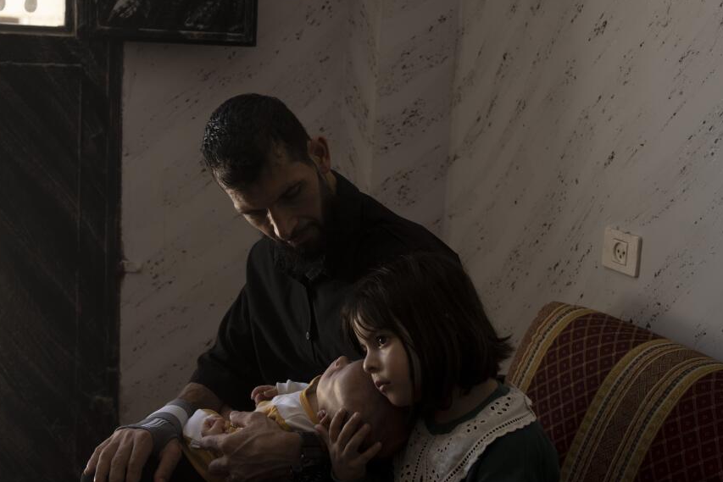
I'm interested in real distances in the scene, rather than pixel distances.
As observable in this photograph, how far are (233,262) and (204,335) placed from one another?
0.76 feet

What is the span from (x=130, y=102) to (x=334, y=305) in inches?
47.5

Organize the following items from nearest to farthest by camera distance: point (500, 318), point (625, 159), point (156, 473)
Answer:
1. point (156, 473)
2. point (625, 159)
3. point (500, 318)

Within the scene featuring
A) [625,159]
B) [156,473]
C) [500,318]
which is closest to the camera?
[156,473]

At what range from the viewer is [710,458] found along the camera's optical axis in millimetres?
1579

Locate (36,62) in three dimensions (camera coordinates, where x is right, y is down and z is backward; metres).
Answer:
(-0.85, -0.47, -2.68)

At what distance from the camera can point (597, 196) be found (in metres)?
2.26

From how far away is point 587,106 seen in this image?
7.52 ft

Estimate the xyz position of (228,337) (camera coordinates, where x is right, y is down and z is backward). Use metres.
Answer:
(-0.27, 0.19, -2.06)

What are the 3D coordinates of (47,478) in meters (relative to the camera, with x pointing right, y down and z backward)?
(-0.89, 0.67, -2.94)

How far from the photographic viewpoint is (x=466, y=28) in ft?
9.30

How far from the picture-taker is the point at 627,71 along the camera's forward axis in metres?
2.16

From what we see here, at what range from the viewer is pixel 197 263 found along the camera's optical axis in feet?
9.71

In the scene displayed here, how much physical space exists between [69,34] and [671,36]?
1.55m

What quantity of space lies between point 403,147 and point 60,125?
94 centimetres

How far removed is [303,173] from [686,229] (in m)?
0.78

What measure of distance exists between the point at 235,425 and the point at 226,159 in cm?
45

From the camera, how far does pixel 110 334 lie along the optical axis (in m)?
2.91

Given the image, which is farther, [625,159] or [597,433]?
[625,159]

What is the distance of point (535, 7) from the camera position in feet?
8.16

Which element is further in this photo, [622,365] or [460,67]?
[460,67]

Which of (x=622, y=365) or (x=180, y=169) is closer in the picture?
(x=622, y=365)

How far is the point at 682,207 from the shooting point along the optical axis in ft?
6.58
